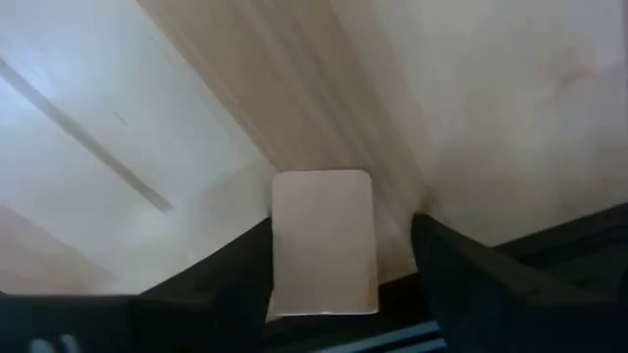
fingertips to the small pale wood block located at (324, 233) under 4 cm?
Yep.

